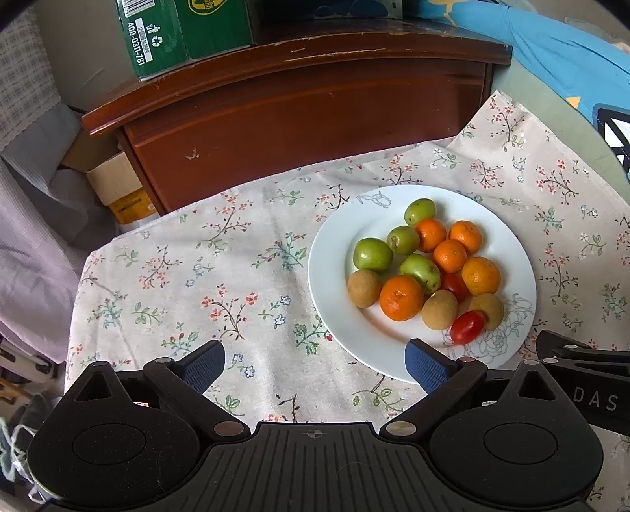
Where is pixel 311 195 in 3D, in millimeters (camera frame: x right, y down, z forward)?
(-5, -82, 304)

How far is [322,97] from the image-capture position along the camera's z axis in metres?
0.265

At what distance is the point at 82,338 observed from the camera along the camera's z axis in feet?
0.775

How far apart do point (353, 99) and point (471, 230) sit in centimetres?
18.2

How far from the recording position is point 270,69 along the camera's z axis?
21.7cm

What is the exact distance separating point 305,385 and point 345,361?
0.034 meters

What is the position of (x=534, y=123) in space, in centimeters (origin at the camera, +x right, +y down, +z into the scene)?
(26.0, -17.8, 24.5)

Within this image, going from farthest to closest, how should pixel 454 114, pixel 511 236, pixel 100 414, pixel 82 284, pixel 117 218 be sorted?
pixel 117 218 → pixel 454 114 → pixel 82 284 → pixel 511 236 → pixel 100 414

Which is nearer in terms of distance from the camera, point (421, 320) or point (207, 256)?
point (421, 320)

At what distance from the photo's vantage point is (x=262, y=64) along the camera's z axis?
0.691 feet

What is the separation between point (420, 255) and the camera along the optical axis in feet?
0.734

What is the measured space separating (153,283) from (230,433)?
26.2 cm

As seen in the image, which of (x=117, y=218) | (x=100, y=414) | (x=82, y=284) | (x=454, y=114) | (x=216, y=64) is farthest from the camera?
(x=117, y=218)

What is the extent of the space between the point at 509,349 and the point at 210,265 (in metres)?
0.276

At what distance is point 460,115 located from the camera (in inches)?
12.40

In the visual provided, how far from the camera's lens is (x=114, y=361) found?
0.223 m

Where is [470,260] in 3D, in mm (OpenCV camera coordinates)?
(125, -9, 215)

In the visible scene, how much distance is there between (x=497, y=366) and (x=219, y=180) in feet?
1.081

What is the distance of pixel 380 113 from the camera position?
296mm

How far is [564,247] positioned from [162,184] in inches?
18.12

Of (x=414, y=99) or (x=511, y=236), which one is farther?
(x=414, y=99)

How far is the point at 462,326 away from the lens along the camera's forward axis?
186 millimetres

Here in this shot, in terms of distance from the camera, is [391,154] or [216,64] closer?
[216,64]
